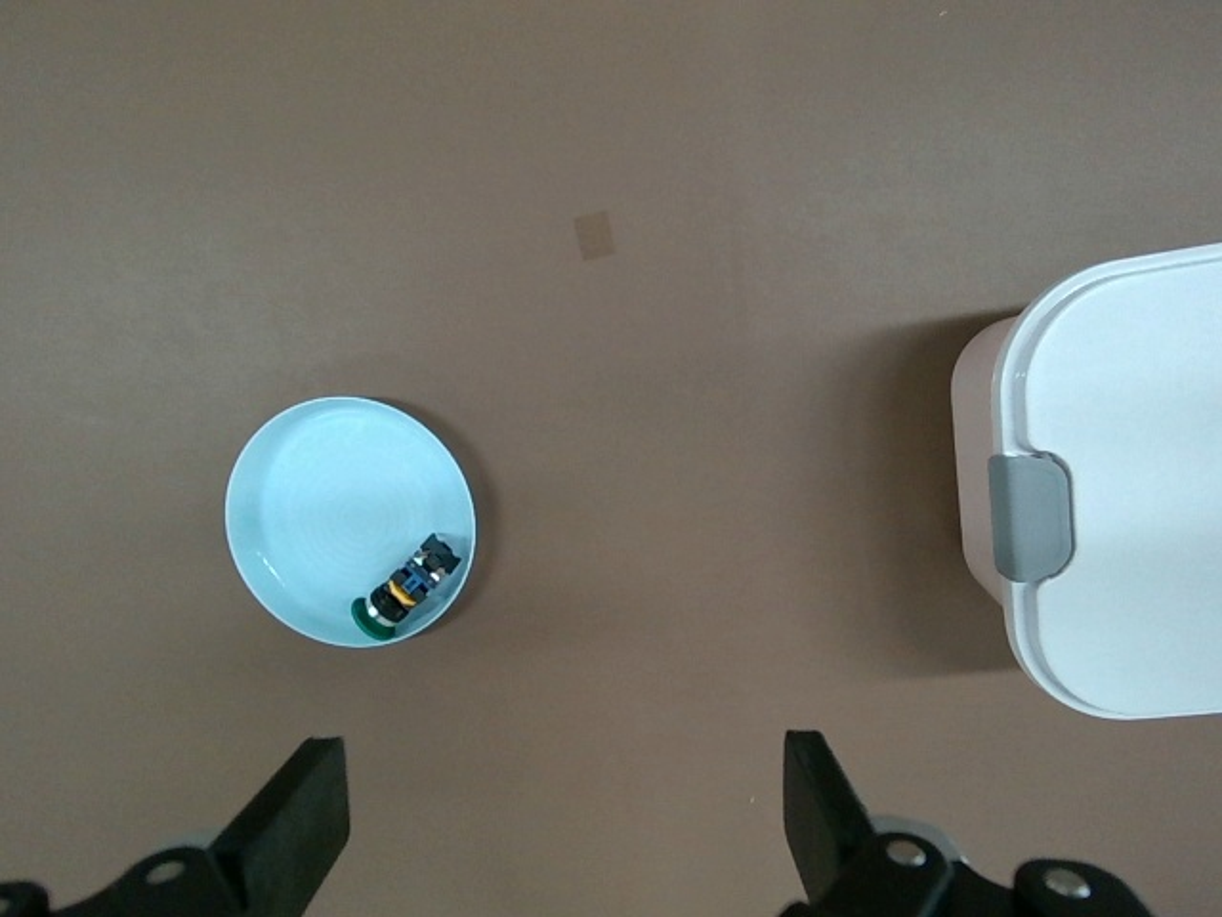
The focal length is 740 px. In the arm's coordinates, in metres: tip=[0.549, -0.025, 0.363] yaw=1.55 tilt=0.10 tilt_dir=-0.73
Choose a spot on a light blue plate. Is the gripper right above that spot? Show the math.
Light blue plate: pixel (316, 509)
Going straight down, the gripper lands at: (637, 468)
Gap right in the picture ≈ -0.238 m
Gap up in the picture ≈ -0.027 m
Picture right, in the arm's axes = (cos(yaw), sin(yaw)) = (cos(1.55), sin(1.55)) = (0.021, 1.000)
Picture up, in the arm's axes = (-sin(yaw), cos(yaw)) = (-1.000, 0.021)
Move = gap right * picture right + gap up * picture up = -0.238 * (0.021, 1.000) + (-0.027) * (-1.000, 0.021) = (0.022, -0.239) m
Goal = tip + move = (0.549, -0.025) + (0.022, -0.239) = (0.571, -0.264) m
Distance to move = sqrt(0.022^2 + (-0.239)^2) = 0.240 m
Lined up (within 0.02 m)? 0.240 >= 0.02, so no
